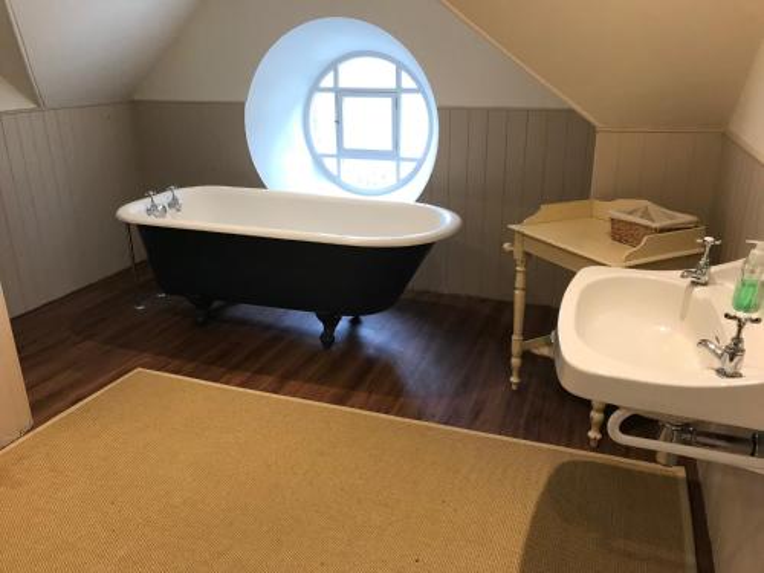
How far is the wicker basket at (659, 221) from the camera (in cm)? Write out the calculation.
Endpoints: (612, 240), (691, 215)
Actual size ≈ 31.1 cm
Apparent size = √((691 − 612)² + (240 − 215)²) = 83 px
Focal length ≈ 620 px
Distance from the camera = focal length × actual size ÷ apparent size = 620 × 31.1 ÷ 83 = 232.3 cm
